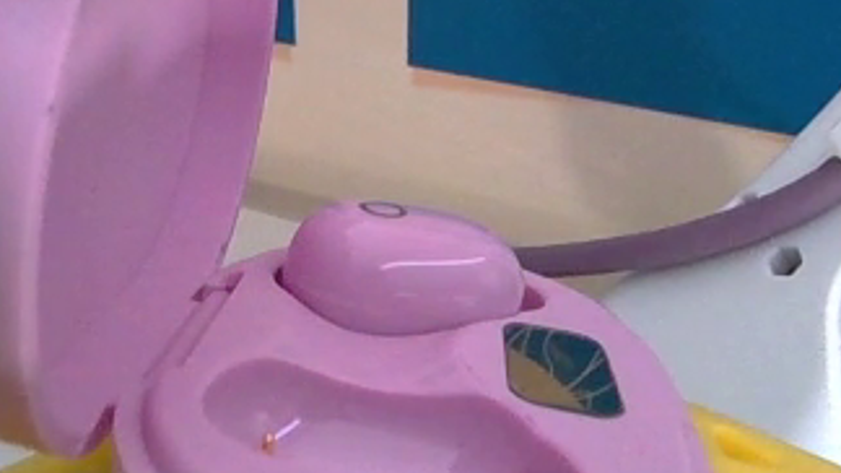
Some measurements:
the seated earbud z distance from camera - 8 centimeters
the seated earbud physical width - 1 centimeter
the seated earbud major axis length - 2 centimeters
